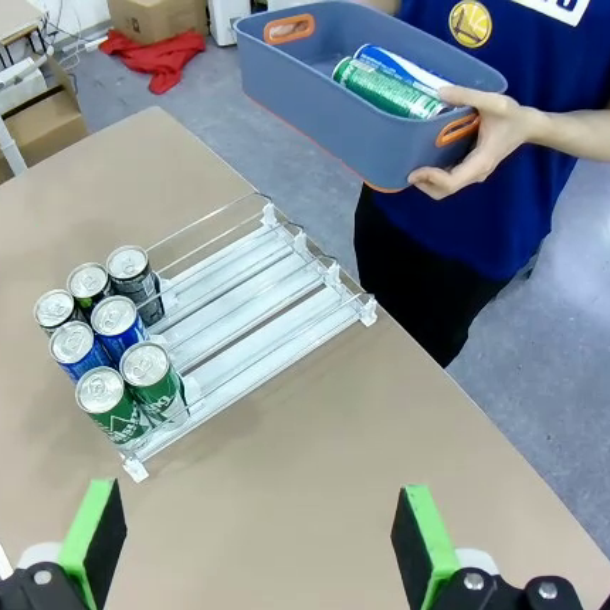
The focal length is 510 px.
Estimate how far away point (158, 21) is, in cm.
248.3
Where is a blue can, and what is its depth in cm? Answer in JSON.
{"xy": [117, 322], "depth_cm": 53.6}
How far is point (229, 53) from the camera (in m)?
2.642
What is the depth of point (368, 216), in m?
0.885
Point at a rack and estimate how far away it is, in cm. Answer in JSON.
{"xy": [256, 298], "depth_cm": 70.2}
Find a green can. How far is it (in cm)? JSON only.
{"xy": [101, 393], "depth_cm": 49.6}
